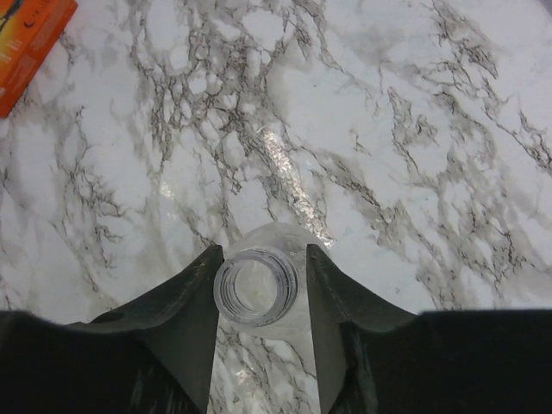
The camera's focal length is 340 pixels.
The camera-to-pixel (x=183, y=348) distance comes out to 8.2 cm.
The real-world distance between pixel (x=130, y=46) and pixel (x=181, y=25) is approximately 6.7 cm.
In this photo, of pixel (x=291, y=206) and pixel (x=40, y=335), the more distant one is pixel (x=291, y=206).
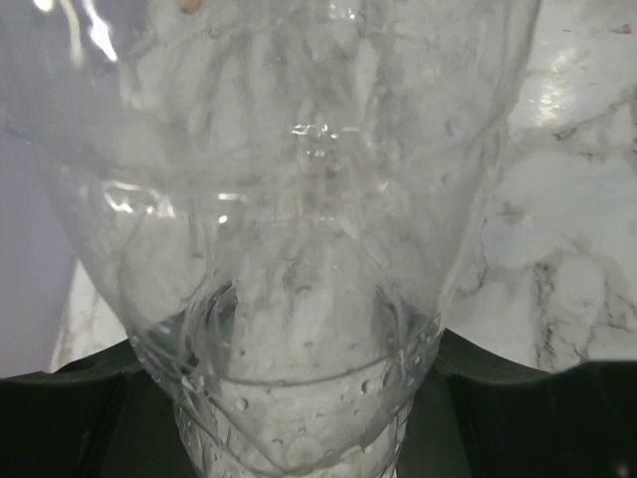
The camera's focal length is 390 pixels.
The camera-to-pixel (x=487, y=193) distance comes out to 27.4 cm.
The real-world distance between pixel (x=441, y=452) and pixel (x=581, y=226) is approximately 22.6 cm.
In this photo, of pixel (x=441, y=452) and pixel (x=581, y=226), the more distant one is pixel (x=581, y=226).
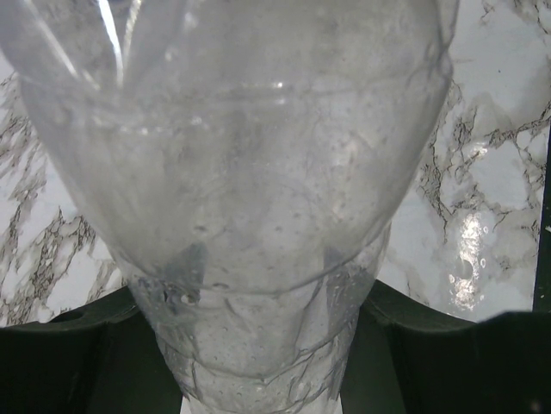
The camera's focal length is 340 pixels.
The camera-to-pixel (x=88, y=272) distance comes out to 30.9 cm.
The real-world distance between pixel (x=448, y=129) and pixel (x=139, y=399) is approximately 29.3 cm.
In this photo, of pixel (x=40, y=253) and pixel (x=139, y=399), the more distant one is pixel (x=40, y=253).
